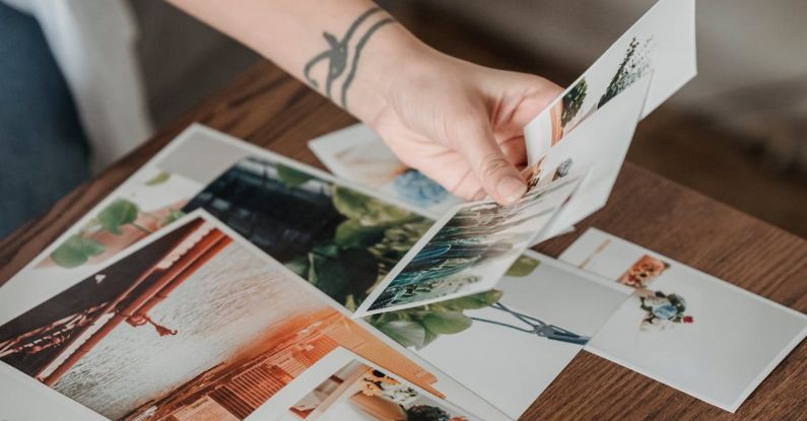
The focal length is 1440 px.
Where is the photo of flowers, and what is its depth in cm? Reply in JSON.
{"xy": [468, 249], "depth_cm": 66.6}
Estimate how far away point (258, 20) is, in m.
0.761
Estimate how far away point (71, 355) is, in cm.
65.7
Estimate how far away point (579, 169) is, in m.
0.653
